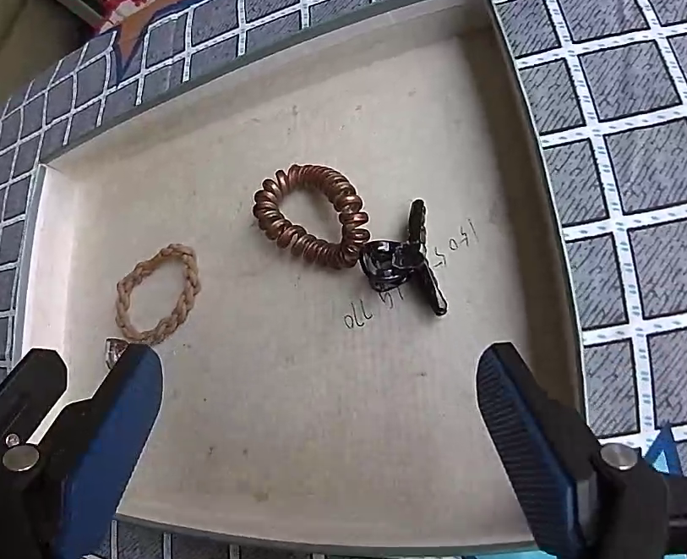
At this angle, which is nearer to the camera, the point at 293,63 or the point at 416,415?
the point at 416,415

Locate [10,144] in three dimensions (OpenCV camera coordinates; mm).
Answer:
(-305, -116, 394)

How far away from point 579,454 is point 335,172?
0.500 feet

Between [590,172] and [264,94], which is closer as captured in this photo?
[590,172]

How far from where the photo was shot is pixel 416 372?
0.629 ft

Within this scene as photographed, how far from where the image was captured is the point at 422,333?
19.4 cm

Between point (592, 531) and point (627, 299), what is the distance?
0.395 feet

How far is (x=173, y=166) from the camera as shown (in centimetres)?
27.5

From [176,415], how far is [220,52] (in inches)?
8.16

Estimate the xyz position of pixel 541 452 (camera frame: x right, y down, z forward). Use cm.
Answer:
(3.3, 3.0, 8.1)

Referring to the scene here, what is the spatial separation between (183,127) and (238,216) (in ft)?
0.231

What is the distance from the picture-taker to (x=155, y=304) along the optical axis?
256mm

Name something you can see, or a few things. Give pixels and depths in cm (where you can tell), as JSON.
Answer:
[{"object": "shallow white tray", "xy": [53, 250], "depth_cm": 29.7}, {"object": "tan braided bracelet", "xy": [159, 294]}, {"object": "copper spiral hair tie", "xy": [311, 216]}]

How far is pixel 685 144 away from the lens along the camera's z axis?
6.42 inches

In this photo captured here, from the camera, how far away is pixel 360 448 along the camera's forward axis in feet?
0.639

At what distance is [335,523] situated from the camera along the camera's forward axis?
19.3cm

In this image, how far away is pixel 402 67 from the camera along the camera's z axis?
22.3cm
